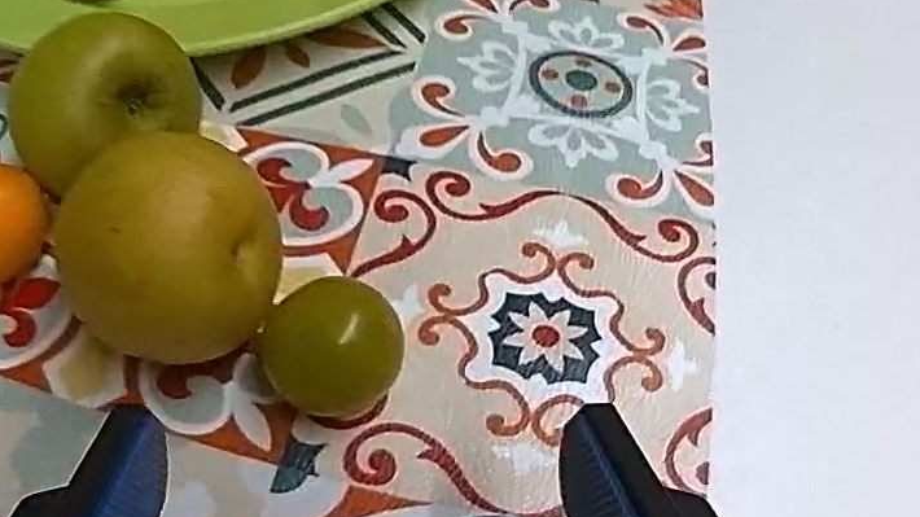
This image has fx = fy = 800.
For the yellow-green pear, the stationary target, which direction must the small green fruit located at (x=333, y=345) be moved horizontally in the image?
left
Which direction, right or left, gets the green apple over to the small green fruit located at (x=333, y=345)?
right
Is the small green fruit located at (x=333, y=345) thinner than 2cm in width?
no
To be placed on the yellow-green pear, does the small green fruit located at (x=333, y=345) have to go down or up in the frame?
up
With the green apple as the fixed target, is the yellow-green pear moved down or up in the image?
up
